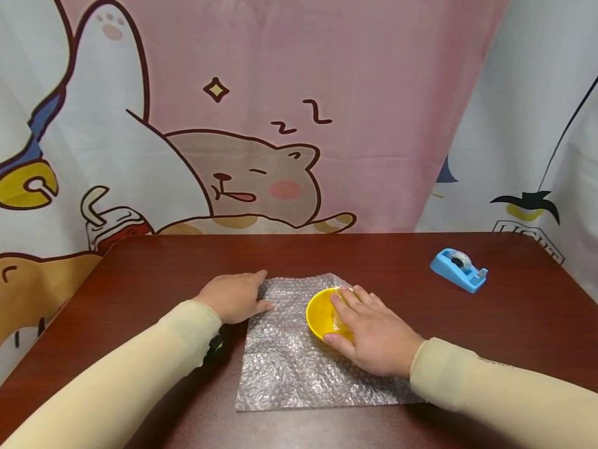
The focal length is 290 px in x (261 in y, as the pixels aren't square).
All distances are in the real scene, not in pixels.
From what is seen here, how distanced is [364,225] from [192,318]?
0.443 meters

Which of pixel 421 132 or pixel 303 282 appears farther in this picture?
pixel 303 282

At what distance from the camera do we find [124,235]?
0.727m

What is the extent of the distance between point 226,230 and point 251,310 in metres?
0.295

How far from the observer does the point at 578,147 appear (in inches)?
20.19

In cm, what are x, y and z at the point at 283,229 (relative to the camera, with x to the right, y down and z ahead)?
(-3.6, 1.4, 71.4)

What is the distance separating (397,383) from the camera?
419 mm

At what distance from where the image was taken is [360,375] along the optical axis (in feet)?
1.431

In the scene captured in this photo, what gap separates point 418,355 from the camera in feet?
1.139

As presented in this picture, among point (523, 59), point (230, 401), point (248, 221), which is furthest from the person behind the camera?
point (248, 221)

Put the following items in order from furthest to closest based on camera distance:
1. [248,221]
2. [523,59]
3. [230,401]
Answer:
[248,221] > [523,59] > [230,401]

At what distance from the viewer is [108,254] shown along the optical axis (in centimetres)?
66.7

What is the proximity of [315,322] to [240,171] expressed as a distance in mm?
348

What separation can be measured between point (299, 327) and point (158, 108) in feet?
1.549

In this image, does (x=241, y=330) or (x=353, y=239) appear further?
(x=353, y=239)

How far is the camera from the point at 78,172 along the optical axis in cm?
58.4

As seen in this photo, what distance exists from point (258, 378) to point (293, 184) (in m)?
0.392

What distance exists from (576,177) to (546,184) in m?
0.066

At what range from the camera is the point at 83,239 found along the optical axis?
606 millimetres

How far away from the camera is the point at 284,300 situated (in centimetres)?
55.7

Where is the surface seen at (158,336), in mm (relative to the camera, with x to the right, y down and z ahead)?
(-173, 153, 372)

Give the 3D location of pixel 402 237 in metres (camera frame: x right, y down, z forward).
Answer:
(0.260, 0.037, 0.724)

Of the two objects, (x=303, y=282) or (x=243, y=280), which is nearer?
(x=243, y=280)
